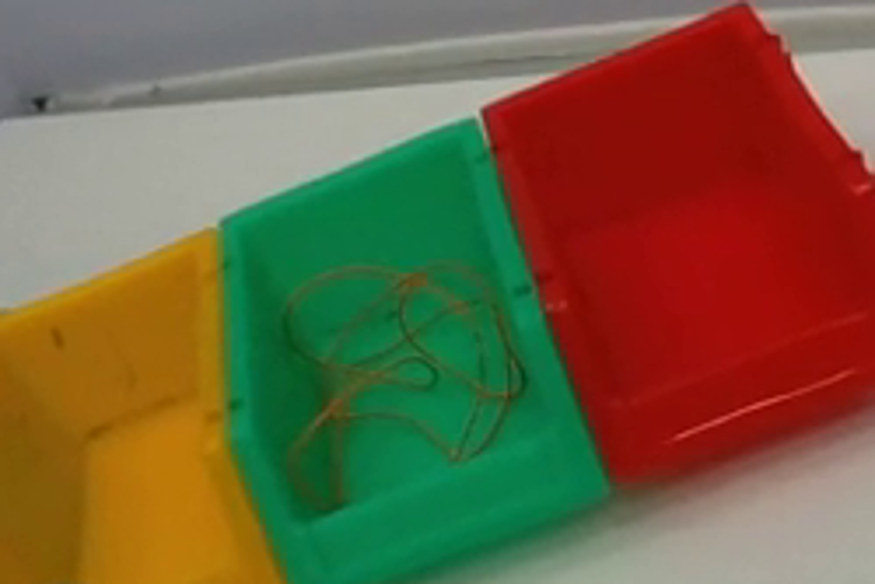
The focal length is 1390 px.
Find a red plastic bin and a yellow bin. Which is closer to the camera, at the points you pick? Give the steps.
Red plastic bin: pixel (729, 302), depth ~ 55.6 cm
Yellow bin: pixel (92, 470), depth ~ 62.7 cm
Comparison: 55.6 < 62.7
Answer: red plastic bin
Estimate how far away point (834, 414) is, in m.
0.507
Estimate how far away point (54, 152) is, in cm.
86.3
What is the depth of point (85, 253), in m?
0.768
